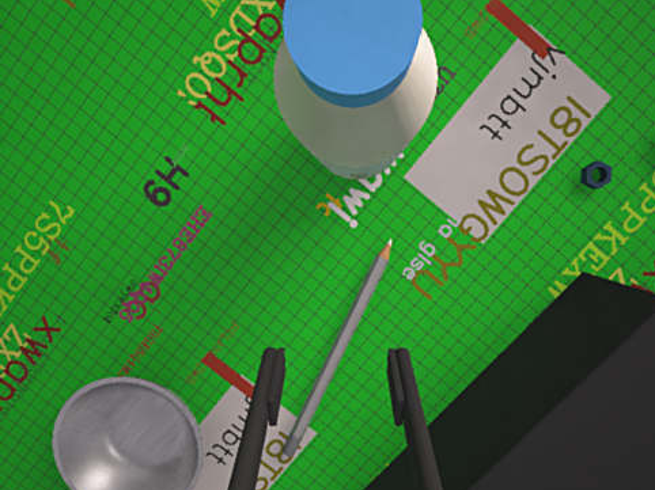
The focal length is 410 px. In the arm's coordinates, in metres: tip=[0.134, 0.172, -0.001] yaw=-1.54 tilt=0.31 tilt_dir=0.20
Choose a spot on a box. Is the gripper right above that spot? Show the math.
Box: pixel (567, 420)
Where the gripper would land: (346, 295)
Gap right in the image ≈ 0.097 m
Gap up in the image ≈ -0.036 m
Image right, in the arm's axes = (cos(yaw), sin(yaw)) = (cos(-1.54), sin(-1.54)) = (0.031, -1.000)
Image up, in the arm's axes = (-sin(yaw), cos(yaw)) = (1.000, 0.031)
Move = gap right × image right + gap up × image up = 0.097 × (0.031, -1.000) + (-0.036) × (1.000, 0.031) = (-0.033, -0.098) m
New position = tip + move = (0.134, 0.172) + (-0.033, -0.098) = (0.101, 0.074) m
Length of the move = √((-0.033)² + (-0.098)²) = 0.103 m
Lined up (within 0.02 m)? 0.103 ≥ 0.02, so no
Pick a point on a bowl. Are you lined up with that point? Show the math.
Bowl: pixel (128, 447)
Where the gripper would land: (346, 295)
Gap right in the image ≈ -0.131 m
Gap up in the image ≈ -0.096 m
Image right, in the arm's axes = (cos(yaw), sin(yaw)) = (cos(-1.54), sin(-1.54)) = (0.031, -1.000)
Image up, in the arm's axes = (-sin(yaw), cos(yaw)) = (1.000, 0.031)
Move = gap right × image right + gap up × image up = -0.131 × (0.031, -1.000) + (-0.096) × (1.000, 0.031) = (-0.100, 0.128) m
New position = tip + move = (0.134, 0.172) + (-0.100, 0.128) = (0.034, 0.300) m
Length of the move = √((-0.100)² + 0.128²) = 0.162 m
Lined up (within 0.02 m)? 0.162 ≥ 0.02, so no
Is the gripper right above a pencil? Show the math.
Pencil: pixel (337, 350)
Where the gripper would land: (346, 295)
Gap right in the image ≈ -0.004 m
Gap up in the image ≈ -0.031 m
Image right, in the arm's axes = (cos(yaw), sin(yaw)) = (cos(-1.54), sin(-1.54)) = (0.031, -1.000)
Image up, in the arm's axes = (-sin(yaw), cos(yaw)) = (1.000, 0.031)
Move = gap right × image right + gap up × image up = -0.004 × (0.031, -1.000) + (-0.031) × (1.000, 0.031) = (-0.031, 0.003) m
New position = tip + move = (0.134, 0.172) + (-0.031, 0.003) = (0.103, 0.175) m
Length of the move = √((-0.031)² + 0.003²) = 0.031 m
Lined up (within 0.02 m)? 0.031 ≥ 0.02, so no
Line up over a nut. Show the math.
Nut: pixel (604, 174)
Where the gripper would land: (346, 295)
Gap right in the image ≈ 0.138 m
Gap up in the image ≈ 0.071 m
Image right, in the arm's axes = (cos(yaw), sin(yaw)) = (cos(-1.54), sin(-1.54)) = (0.031, -1.000)
Image up, in the arm's axes = (-sin(yaw), cos(yaw)) = (1.000, 0.031)
Move = gap right × image right + gap up × image up = 0.138 × (0.031, -1.000) + 0.071 × (1.000, 0.031) = (0.075, -0.136) m
New position = tip + move = (0.134, 0.172) + (0.075, -0.136) = (0.209, 0.036) m
Length of the move = √(0.075² + (-0.136)²) = 0.155 m
Already lined up (within 0.02 m)? 0.155 ≥ 0.02, so no
